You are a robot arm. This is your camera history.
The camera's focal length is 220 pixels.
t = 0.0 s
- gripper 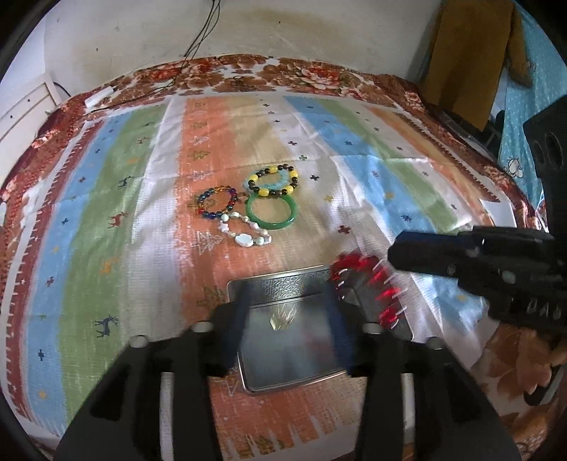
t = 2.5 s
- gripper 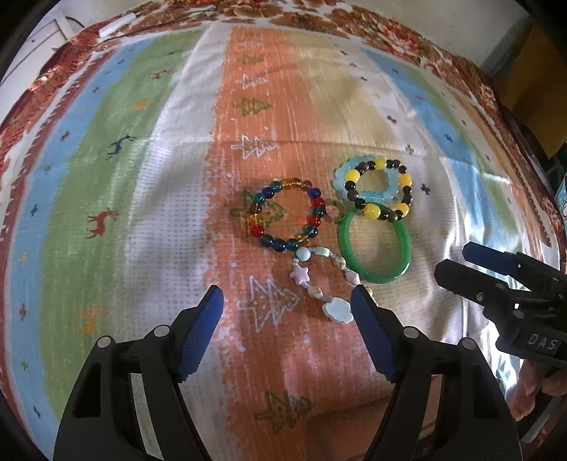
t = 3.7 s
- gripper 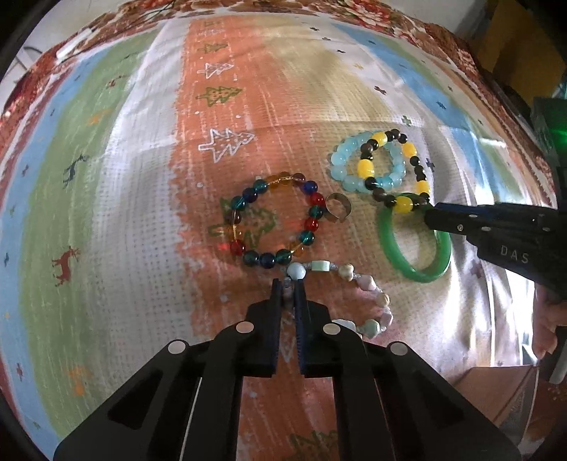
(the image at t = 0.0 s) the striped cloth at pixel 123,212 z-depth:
0.264 meters
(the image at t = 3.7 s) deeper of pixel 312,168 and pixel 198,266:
pixel 312,168
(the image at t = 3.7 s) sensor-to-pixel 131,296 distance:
0.099 meters
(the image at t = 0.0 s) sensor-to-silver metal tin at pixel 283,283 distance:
0.191 meters
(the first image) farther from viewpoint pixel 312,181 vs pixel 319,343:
pixel 312,181
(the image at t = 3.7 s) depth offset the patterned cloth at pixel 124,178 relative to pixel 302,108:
-0.050 meters
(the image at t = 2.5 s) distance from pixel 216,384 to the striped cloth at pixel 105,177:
0.202 meters
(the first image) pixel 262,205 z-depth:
0.316 meters
